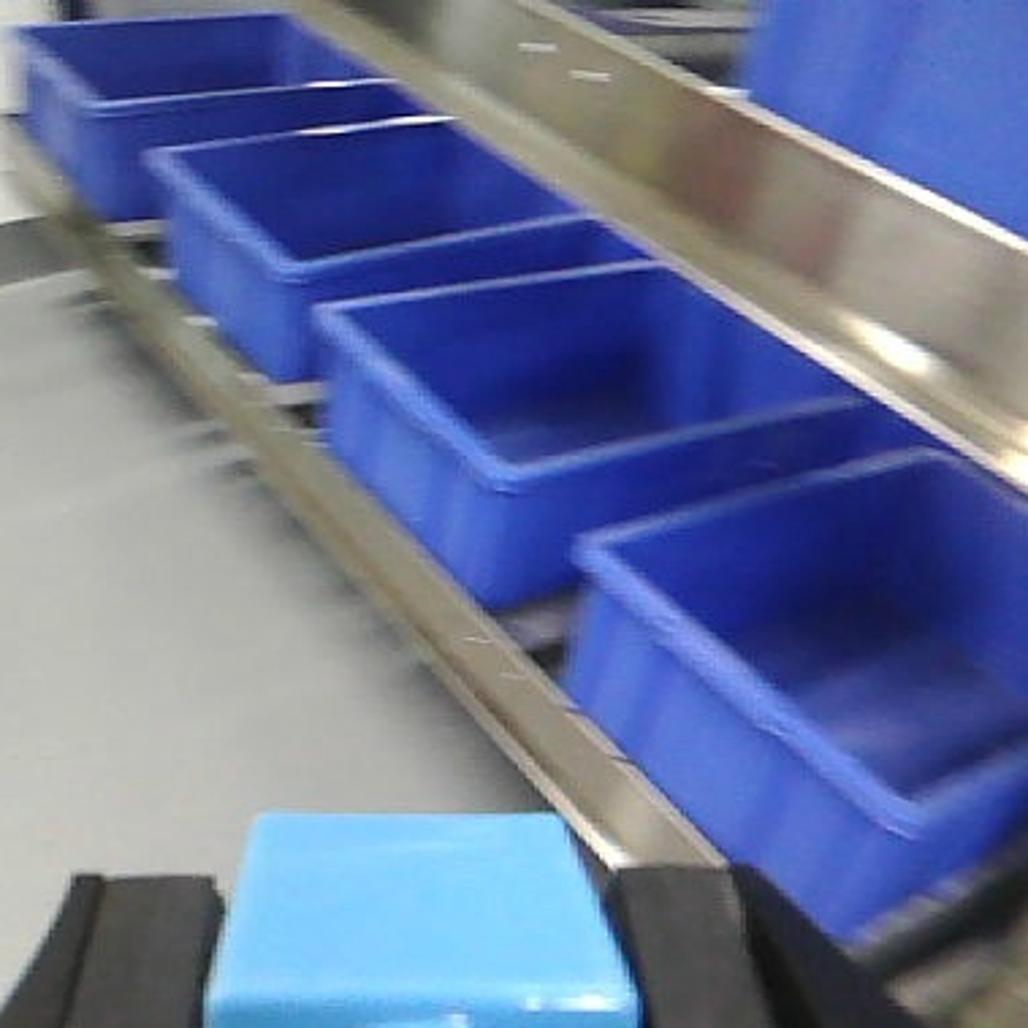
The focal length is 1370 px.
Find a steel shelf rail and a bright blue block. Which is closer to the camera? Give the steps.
Steel shelf rail: pixel (557, 747), depth ≈ 106.5 cm
Bright blue block: pixel (394, 915), depth ≈ 10.7 cm
Depths: 10.7 < 106.5
Closer to the camera: bright blue block
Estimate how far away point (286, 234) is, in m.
1.619
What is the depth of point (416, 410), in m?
1.206
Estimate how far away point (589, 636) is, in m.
1.033
